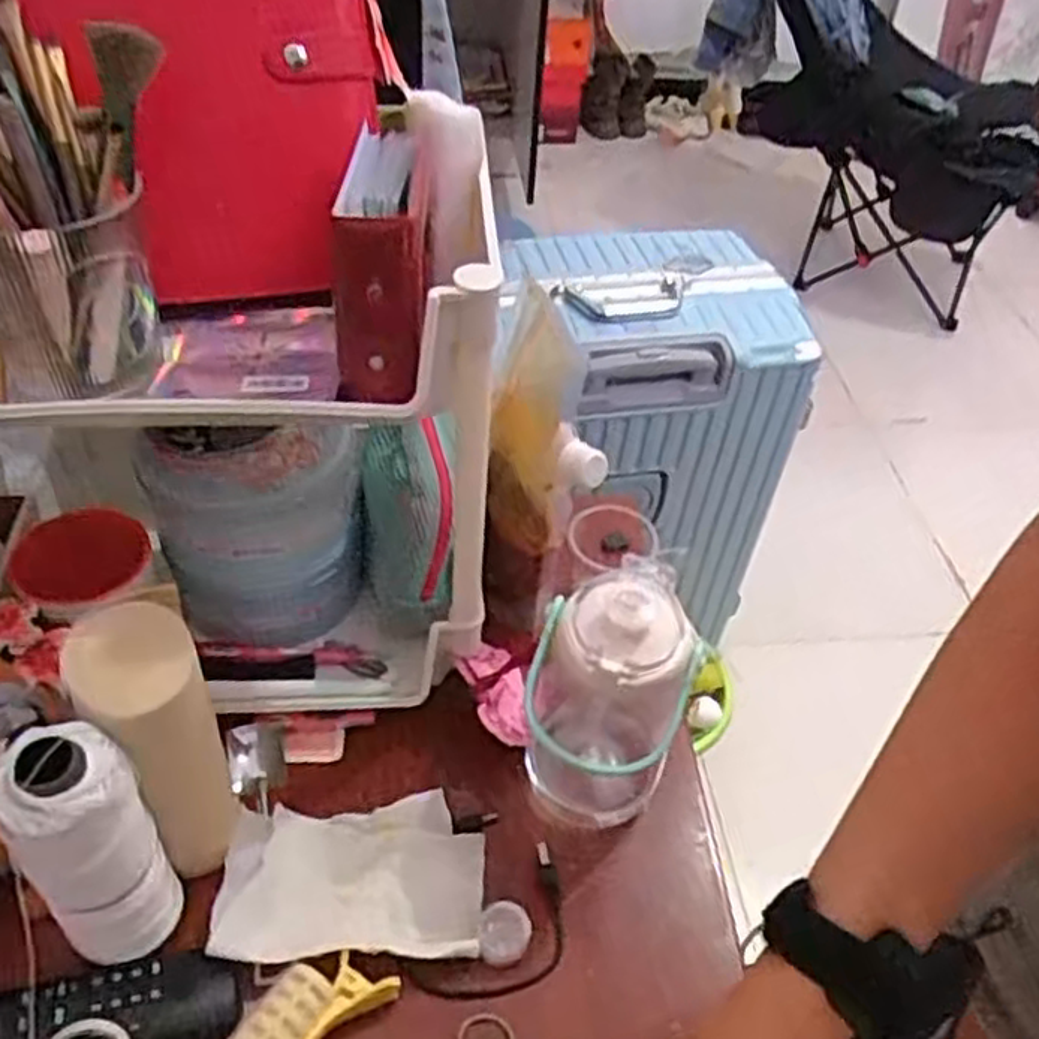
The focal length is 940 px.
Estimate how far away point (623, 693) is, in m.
0.503
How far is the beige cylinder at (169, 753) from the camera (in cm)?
49.3
